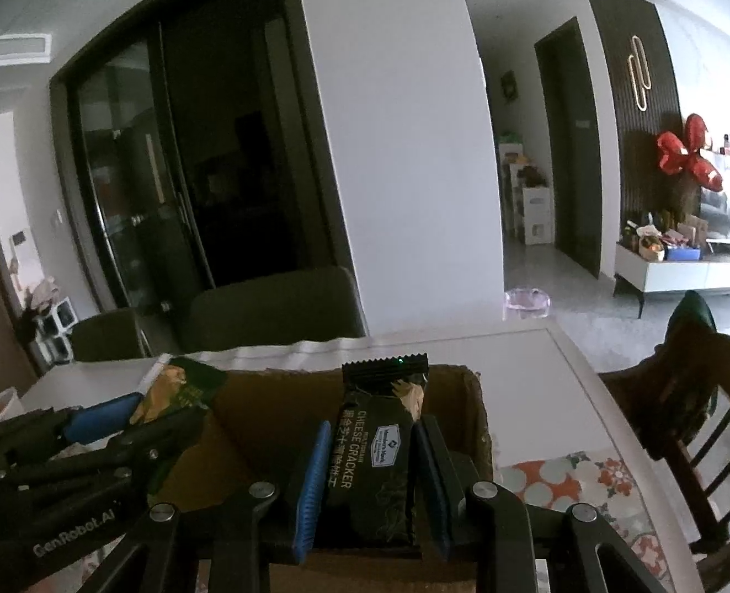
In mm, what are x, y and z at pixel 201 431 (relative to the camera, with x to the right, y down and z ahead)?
(-80, 63, 141)

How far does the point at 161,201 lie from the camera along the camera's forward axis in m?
1.411

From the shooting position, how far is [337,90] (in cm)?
106.3

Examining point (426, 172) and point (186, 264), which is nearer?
point (426, 172)

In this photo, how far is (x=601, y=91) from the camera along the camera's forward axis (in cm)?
155.8

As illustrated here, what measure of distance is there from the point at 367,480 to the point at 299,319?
0.552m

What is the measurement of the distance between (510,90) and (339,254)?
3.274 meters

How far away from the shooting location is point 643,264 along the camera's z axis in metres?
1.502

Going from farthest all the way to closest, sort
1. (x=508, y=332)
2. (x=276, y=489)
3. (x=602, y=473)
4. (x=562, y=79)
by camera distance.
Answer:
1. (x=562, y=79)
2. (x=508, y=332)
3. (x=602, y=473)
4. (x=276, y=489)

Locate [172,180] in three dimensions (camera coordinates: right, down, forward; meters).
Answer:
(-0.899, -0.567, 1.354)

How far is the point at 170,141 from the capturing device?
127.5 cm

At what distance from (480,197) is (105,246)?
1915 mm

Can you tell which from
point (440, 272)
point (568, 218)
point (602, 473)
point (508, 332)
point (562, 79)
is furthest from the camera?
point (568, 218)

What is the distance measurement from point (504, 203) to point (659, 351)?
3.258 meters

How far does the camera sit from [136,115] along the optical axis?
1.228 m

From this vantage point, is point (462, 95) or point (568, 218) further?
point (568, 218)

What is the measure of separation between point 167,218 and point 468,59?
1.482 meters

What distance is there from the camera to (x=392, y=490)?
85mm

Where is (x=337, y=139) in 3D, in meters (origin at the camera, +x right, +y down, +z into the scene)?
(-0.101, -0.572, 1.140)

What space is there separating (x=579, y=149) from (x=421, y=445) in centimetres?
305.8

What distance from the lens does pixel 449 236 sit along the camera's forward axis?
1.256 m

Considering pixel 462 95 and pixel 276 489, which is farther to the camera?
pixel 462 95

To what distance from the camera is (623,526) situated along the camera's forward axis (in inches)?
7.03
